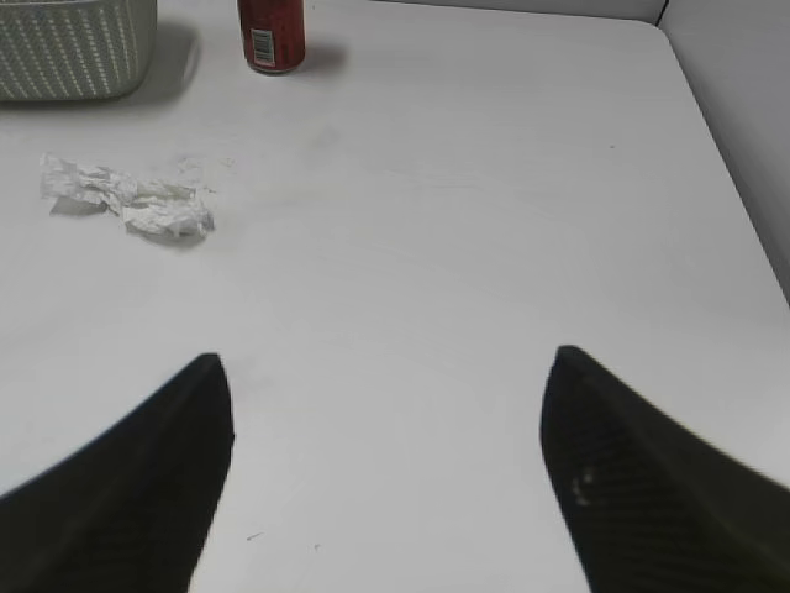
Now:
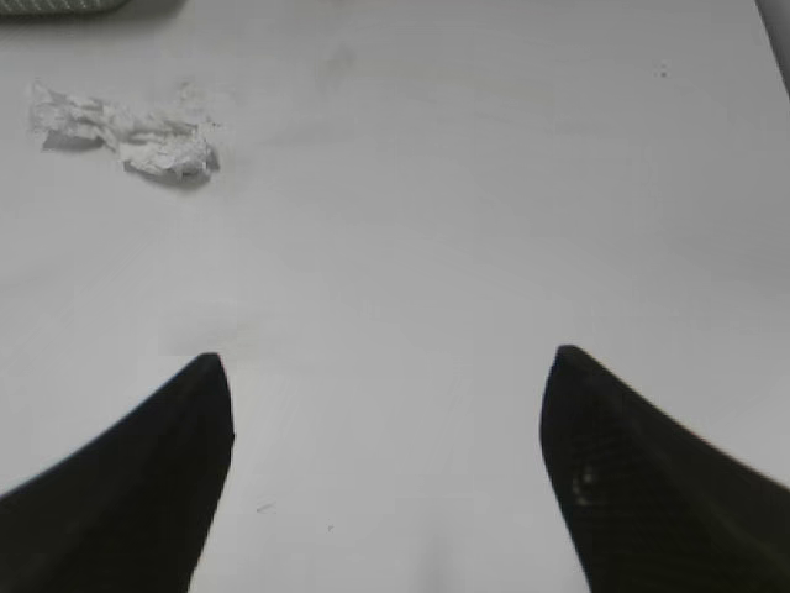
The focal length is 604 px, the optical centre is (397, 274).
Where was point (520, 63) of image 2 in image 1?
[486, 141]
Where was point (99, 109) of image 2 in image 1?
[105, 176]
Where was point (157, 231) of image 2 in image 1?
[154, 283]
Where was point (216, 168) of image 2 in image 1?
[211, 229]
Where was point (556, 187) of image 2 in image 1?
[523, 243]
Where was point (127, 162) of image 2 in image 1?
[129, 222]
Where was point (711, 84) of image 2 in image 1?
[656, 157]
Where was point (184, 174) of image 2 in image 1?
[181, 234]
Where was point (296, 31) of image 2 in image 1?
[287, 115]
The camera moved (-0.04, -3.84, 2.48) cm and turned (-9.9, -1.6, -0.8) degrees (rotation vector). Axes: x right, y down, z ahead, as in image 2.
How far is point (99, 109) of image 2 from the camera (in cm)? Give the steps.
Match in image 1: (105, 176)
Lens distortion: small
Without the rotation = (105, 176) rotated by (9.9, 1.6, 0.8) degrees = (115, 63)
Shift in y = 63 - 109 = -46 px
Pixels from centre = 63 - 274 = -211 px
Depth = (focal length * move down - pixels from centre * move ahead) / shift = (604 * (-3.84) - (-211) * 2.48) / (-46) = (-2319.36 - (-523.28)) / (-46) = -1796.08 / (-46) = 39.0 cm
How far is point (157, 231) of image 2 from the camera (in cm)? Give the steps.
Match in image 1: (154, 283)
Lens distortion: small
Without the rotation = (154, 283) rotated by (9.9, 1.6, 0.8) degrees = (171, 175)
Shift in y = 175 - 231 = -56 px
Pixels from centre = 175 - 274 = -99 px
Depth = (focal length * move down - pixels from centre * move ahead) / shift = (604 * (-3.84) - (-99) * 2.48) / (-56) = (-2319.36 - (-245.52)) / (-56) = -2073.84 / (-56) = 37.0 cm
